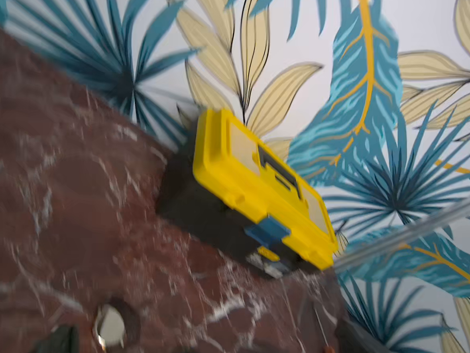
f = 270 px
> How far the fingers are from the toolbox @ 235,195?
about 0.339 m
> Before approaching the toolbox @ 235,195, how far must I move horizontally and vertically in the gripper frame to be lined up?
0.046 m to the right, 0.124 m down
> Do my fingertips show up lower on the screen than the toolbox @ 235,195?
yes
